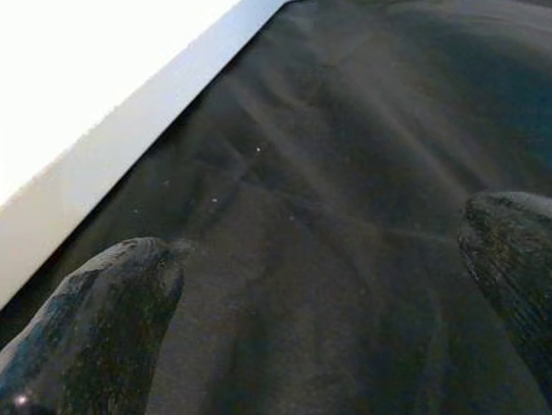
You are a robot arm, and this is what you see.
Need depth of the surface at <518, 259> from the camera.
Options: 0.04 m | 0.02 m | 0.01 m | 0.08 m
0.08 m
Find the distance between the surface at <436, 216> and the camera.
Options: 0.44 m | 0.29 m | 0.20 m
0.20 m
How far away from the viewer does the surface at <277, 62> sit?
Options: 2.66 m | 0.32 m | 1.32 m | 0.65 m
0.32 m
